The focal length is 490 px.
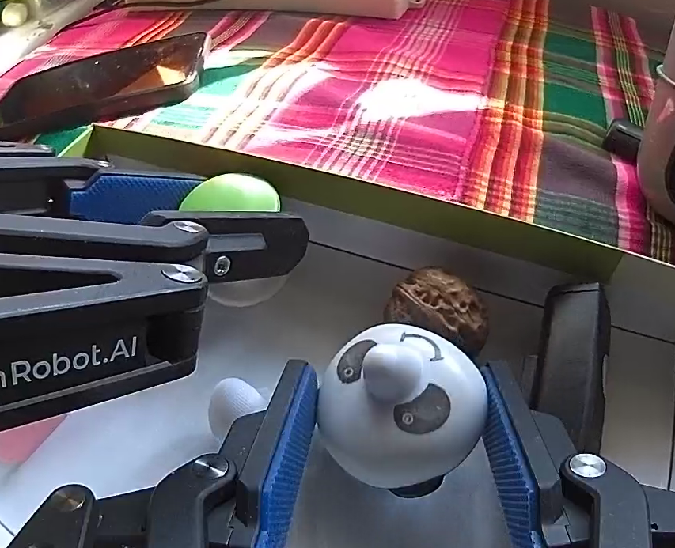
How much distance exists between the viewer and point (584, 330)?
0.117 metres

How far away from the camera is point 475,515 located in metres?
0.114

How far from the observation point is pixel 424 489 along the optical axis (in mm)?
110

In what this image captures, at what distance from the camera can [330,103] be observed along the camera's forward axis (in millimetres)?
229

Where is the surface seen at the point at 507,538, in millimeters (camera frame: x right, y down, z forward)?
(43, 71, 109)

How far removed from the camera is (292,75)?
25.0 cm

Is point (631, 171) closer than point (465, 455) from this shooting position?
No

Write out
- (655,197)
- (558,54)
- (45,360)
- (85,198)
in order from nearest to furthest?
(45,360) < (85,198) < (655,197) < (558,54)

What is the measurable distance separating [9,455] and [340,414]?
110 millimetres

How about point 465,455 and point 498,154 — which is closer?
point 465,455

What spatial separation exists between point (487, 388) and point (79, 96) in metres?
0.269

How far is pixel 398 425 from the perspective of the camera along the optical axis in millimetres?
102

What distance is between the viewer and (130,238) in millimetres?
89

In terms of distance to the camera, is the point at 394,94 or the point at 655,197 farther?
the point at 394,94

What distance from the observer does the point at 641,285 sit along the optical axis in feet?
0.403

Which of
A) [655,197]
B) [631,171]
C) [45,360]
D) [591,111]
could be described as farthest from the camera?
[591,111]

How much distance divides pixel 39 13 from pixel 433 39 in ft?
1.422

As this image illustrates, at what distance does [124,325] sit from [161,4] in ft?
1.238

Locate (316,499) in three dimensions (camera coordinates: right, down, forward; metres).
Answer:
(-0.007, 0.061, 0.122)

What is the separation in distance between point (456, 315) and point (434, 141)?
4.25 inches

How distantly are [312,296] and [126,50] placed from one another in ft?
0.775

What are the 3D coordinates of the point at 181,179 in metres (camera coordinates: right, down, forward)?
(-0.051, -0.030, 0.151)

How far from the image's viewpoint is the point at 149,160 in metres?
0.179
